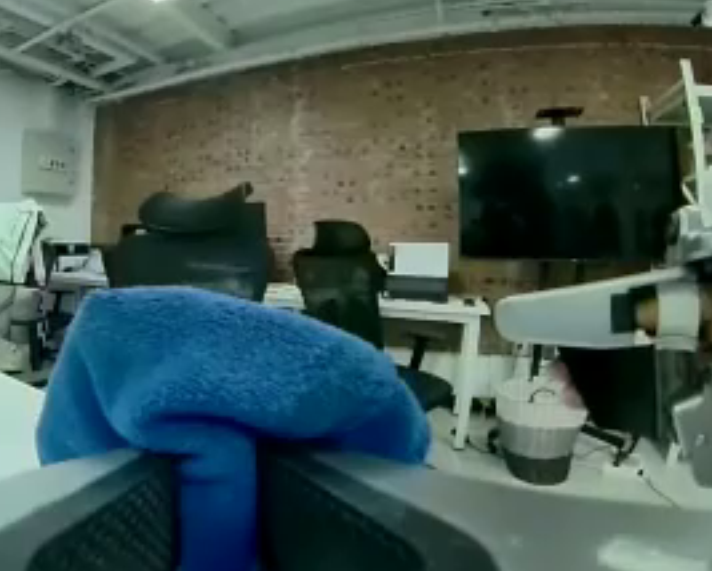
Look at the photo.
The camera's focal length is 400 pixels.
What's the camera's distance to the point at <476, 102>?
~8.9 feet
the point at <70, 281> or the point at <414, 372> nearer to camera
the point at <414, 372>
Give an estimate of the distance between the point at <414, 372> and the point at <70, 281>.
~8.5 feet
